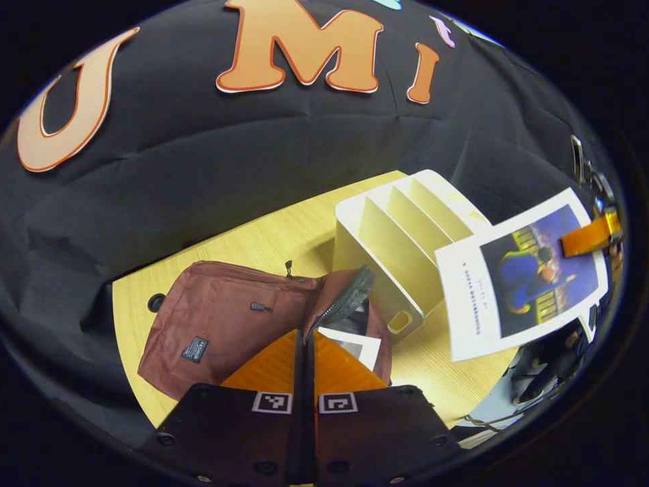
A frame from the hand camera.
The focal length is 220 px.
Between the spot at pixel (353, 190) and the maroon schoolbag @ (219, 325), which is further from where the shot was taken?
The spot at pixel (353, 190)

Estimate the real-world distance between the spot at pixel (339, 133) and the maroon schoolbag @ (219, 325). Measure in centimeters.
56.4 centimeters

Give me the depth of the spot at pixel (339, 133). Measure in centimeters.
49.8 centimeters

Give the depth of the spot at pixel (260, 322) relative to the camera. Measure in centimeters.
33.6 centimeters

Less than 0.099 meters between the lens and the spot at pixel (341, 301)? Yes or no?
No

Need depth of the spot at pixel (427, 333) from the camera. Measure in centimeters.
38.1 centimeters

